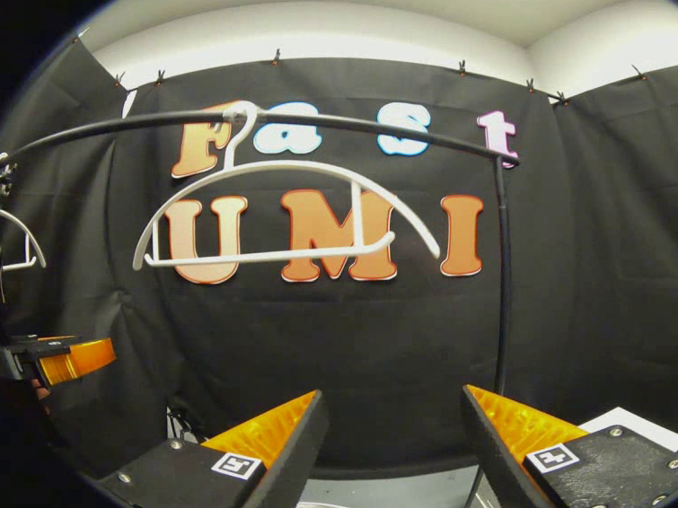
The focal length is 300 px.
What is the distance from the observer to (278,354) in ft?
2.901

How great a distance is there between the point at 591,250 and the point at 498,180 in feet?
2.986

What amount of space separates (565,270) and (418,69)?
1.173 meters

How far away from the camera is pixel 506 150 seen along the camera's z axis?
37.67 inches

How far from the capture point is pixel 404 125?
0.969 m

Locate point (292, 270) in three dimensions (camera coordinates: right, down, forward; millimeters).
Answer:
(-148, 59, 898)

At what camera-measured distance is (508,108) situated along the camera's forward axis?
37.72 inches

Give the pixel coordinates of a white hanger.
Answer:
(284, 217)

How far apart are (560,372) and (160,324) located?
1663 mm

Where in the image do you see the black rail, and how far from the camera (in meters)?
[364, 124], 0.331 meters

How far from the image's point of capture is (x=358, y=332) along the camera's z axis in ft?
2.890

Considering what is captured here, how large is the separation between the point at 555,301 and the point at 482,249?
444 millimetres

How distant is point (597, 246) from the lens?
32.53 inches

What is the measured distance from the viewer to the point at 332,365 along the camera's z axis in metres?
0.875

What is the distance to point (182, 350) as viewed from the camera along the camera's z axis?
2.947ft

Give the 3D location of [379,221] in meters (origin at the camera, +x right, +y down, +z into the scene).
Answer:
(0.130, -0.121, 0.921)
